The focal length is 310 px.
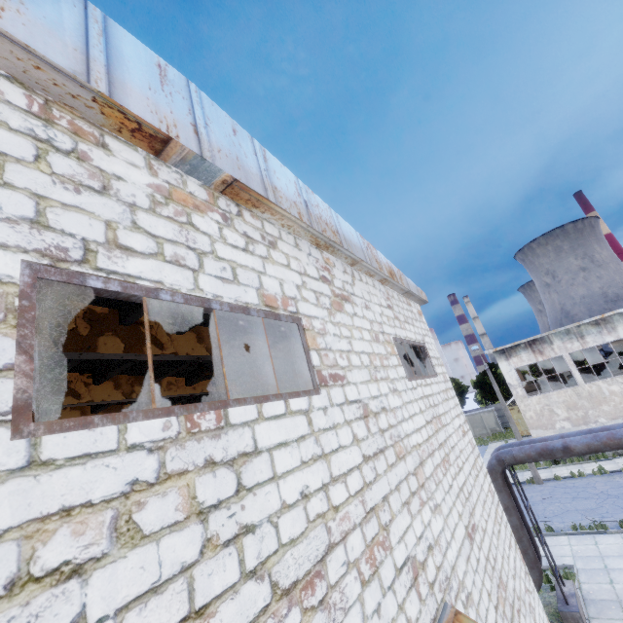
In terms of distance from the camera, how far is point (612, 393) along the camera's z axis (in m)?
24.0

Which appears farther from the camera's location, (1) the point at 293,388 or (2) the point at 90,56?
(1) the point at 293,388

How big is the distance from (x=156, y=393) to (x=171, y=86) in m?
10.9

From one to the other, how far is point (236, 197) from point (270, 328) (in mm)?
6402

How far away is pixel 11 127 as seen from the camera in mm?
2154

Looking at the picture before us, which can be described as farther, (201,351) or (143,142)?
(201,351)

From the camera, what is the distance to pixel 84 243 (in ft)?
7.34

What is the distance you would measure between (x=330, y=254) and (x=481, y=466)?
7721 mm

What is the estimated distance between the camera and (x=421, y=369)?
9992mm

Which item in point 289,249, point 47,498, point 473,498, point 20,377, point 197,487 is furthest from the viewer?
point 473,498

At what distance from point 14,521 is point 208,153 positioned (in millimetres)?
3416

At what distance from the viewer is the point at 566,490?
20.2 m

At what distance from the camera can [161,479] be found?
2020mm

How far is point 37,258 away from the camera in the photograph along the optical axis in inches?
77.1

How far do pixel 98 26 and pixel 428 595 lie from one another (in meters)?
7.24

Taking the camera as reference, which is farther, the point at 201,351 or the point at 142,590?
the point at 201,351

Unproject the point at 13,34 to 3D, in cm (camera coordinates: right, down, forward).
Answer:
(-202, -188, 211)

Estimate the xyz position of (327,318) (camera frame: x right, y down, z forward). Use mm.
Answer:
(251, 114, 4867)

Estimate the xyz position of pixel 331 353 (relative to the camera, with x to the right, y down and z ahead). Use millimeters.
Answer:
(289, 614, 4516)

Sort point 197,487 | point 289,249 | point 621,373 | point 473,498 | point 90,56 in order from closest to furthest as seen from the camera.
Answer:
1. point 197,487
2. point 90,56
3. point 289,249
4. point 473,498
5. point 621,373

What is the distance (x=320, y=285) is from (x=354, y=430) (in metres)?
2.29

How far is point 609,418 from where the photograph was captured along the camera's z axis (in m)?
23.9

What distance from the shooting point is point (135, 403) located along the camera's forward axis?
14742 millimetres
